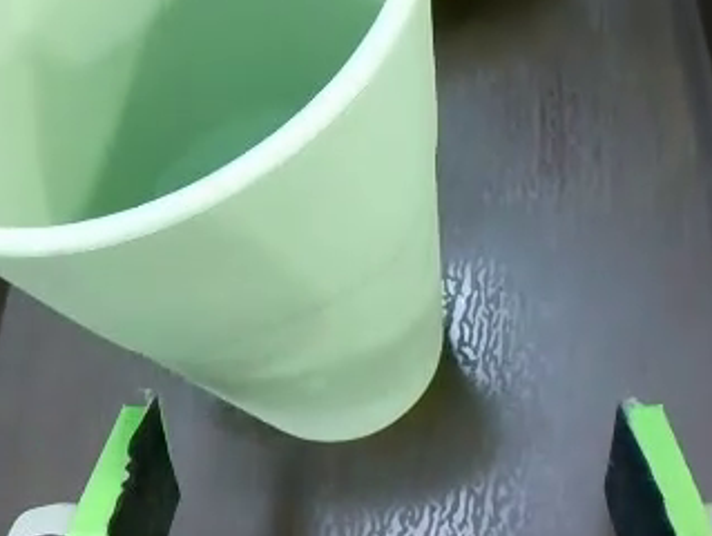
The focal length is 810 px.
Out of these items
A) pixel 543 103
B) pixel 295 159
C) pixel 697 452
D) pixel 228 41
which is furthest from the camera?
pixel 543 103

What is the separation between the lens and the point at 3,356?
0.866 feet

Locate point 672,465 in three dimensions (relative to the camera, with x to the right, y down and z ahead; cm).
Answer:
(4.7, 3.0, 11.3)

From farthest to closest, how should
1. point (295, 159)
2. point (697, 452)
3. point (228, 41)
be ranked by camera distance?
point (697, 452)
point (228, 41)
point (295, 159)

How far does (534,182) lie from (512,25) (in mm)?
66

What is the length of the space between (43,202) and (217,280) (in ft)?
0.188

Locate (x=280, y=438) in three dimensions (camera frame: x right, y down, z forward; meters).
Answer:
(-0.023, 0.051, 0.237)

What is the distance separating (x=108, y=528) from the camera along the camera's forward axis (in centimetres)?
10.4

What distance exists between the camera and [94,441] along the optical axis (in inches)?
9.63

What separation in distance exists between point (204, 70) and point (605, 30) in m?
0.181

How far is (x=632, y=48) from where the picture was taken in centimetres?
26.9

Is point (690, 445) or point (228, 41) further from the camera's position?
point (690, 445)

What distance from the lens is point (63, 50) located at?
132mm

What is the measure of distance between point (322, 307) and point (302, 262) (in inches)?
0.78

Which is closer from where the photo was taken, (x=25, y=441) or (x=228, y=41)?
(x=228, y=41)

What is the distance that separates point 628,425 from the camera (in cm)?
12.6

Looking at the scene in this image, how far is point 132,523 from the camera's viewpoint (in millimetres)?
114

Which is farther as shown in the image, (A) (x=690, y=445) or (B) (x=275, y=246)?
(A) (x=690, y=445)

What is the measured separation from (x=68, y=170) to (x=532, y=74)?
180mm

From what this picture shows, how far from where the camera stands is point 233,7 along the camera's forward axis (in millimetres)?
138

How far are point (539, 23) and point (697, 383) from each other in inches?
5.54

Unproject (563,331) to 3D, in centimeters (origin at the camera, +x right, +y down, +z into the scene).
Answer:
(6.1, 1.9, 23.3)

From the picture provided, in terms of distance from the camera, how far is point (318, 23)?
136mm
